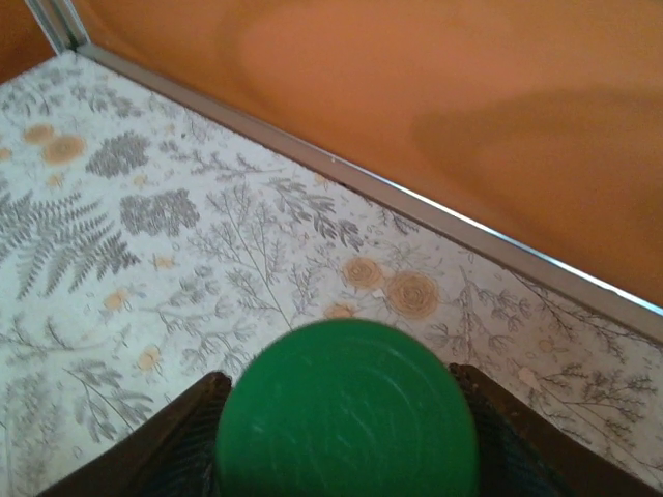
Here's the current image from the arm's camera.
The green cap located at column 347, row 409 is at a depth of 0.063 meters.
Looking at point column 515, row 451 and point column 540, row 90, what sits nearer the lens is point column 515, row 451.
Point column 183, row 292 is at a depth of 0.300 meters.
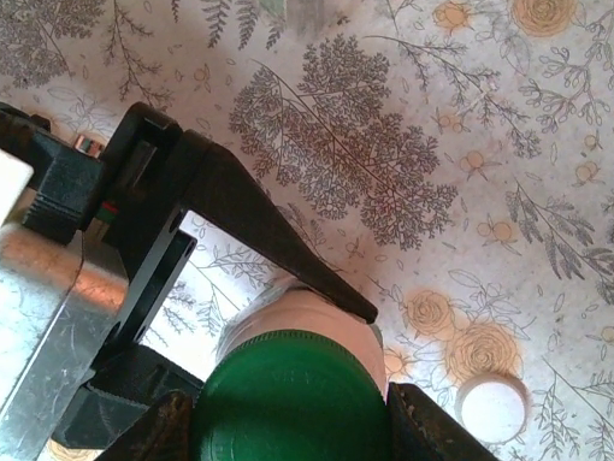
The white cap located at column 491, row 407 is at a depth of 0.276 meters.
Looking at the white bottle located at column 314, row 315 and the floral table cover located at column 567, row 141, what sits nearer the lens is the white bottle.
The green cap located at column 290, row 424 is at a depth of 0.088 meters.
